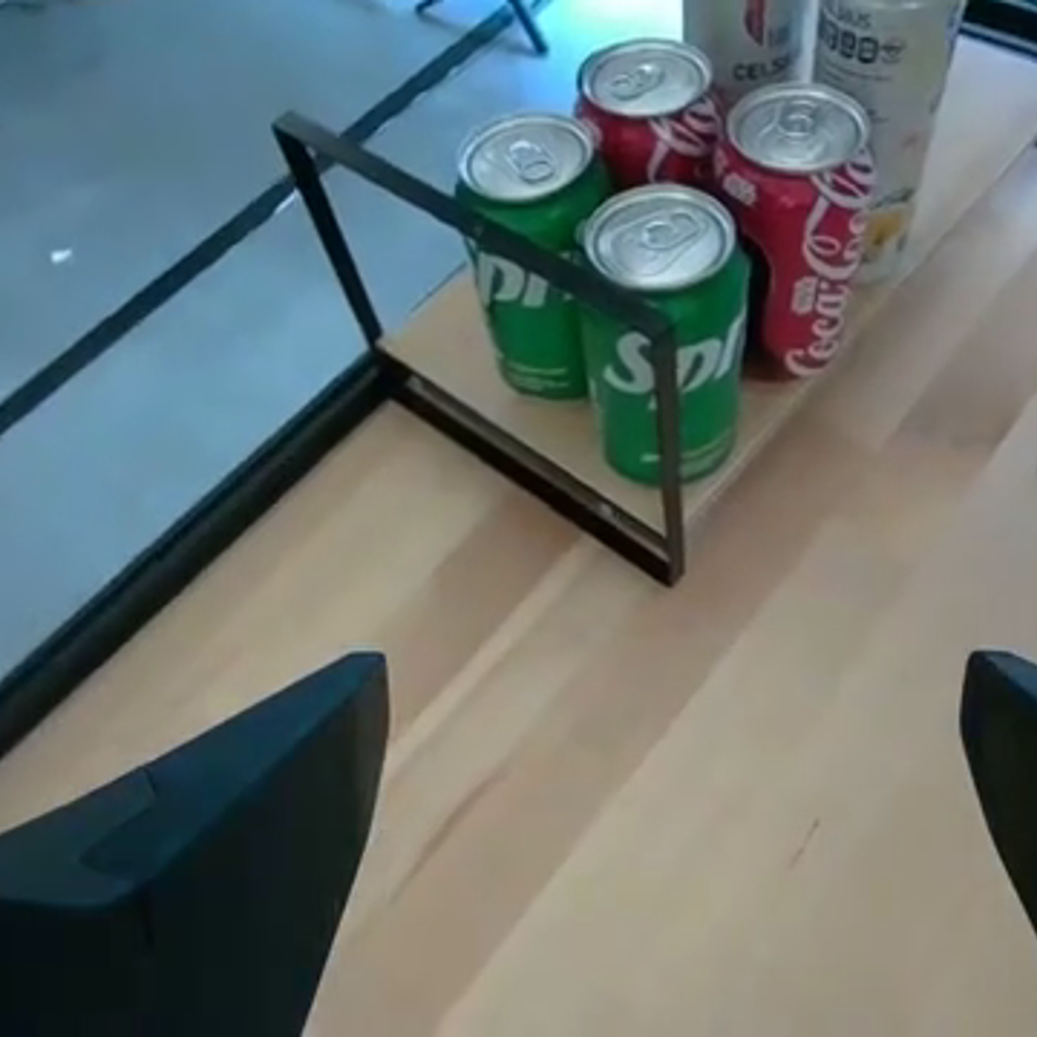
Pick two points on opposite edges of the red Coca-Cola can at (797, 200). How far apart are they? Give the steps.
Physical size ≈ 12.4 cm
Edges: (783, 84), (819, 370)
Apparent size = √((819 - 783)² + (370 - 84)²) = 288 px
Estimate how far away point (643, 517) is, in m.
0.418
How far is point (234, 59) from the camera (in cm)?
227.3
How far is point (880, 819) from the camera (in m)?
0.385
